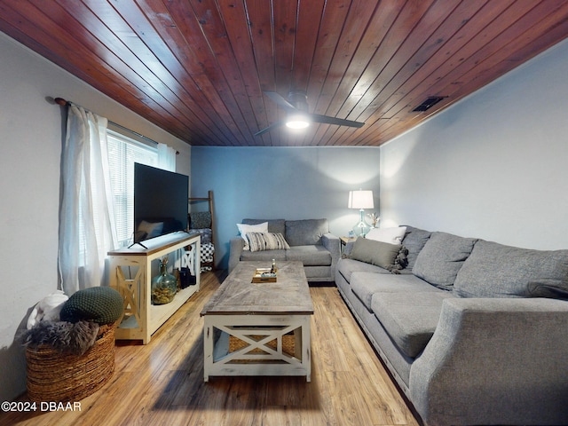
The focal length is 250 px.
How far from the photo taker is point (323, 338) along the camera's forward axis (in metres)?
2.28

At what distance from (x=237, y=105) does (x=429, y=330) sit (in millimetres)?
2473

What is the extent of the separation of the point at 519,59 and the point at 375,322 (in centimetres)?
218

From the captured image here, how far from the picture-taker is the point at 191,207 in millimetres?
4582

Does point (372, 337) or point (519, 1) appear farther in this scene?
point (372, 337)

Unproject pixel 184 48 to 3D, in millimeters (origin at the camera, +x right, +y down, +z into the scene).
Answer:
(-641, -1057, 1622)

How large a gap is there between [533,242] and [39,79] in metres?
3.63

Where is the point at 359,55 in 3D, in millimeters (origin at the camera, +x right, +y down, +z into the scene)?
(514, -1066, 1710)

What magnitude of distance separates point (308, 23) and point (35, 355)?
247cm

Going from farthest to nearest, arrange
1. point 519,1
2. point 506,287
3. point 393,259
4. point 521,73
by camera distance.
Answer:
point 393,259
point 521,73
point 506,287
point 519,1

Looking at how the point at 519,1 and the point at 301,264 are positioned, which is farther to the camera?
the point at 301,264

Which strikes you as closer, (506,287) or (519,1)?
(519,1)

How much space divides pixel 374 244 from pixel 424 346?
1656 millimetres

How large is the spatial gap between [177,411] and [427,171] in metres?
3.31

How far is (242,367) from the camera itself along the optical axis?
1.74 meters

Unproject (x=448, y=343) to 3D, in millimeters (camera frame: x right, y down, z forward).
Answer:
(808, 643, 1240)

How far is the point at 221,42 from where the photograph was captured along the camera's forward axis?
1.56 m

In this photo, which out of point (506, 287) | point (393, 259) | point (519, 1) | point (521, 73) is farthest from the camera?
point (393, 259)

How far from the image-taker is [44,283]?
177 cm

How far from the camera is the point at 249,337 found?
1899 mm

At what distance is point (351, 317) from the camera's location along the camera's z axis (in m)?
2.70

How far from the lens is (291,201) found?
15.1ft

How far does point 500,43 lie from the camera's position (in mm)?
1594
